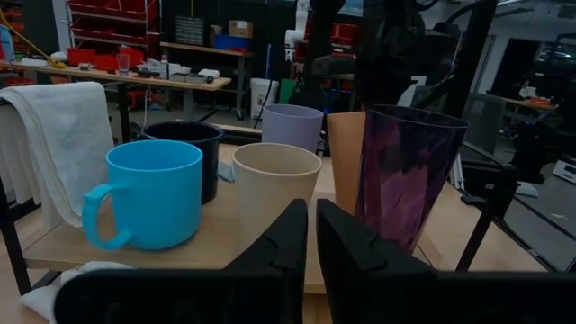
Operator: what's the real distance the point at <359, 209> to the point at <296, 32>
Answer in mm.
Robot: roughly 2475 millimeters
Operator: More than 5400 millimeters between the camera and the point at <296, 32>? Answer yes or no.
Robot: no
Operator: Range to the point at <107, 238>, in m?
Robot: roughly 0.300 meters
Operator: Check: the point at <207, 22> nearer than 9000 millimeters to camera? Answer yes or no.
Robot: yes
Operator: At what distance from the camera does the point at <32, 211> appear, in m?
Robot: roughly 0.395 meters
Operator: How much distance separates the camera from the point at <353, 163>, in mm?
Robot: roughly 361 millimeters
